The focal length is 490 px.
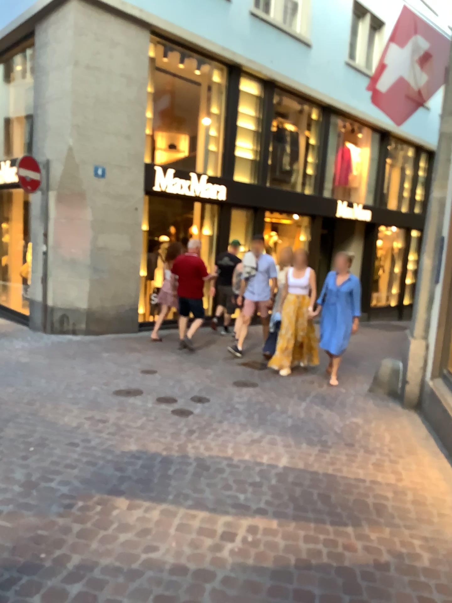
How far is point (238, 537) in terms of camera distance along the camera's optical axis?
7.73 feet

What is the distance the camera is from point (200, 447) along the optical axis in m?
3.48

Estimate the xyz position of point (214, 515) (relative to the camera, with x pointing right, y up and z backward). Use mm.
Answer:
(-56, -1138, -2539)

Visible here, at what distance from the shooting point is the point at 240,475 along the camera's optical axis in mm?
3051

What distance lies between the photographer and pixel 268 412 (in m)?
4.47

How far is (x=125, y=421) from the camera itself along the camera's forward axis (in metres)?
3.88

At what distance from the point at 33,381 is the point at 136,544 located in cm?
297

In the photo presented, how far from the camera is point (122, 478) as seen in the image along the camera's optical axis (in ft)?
9.50

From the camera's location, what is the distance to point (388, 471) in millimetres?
3285

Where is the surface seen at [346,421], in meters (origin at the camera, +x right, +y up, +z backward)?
(1.06, -1.11, -4.32)

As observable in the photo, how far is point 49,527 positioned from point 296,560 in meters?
1.15

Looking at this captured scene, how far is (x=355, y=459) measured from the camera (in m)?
3.46

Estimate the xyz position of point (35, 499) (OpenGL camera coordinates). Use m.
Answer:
(-0.99, -1.06, -2.56)

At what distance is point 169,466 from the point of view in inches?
123

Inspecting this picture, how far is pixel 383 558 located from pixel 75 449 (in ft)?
6.52
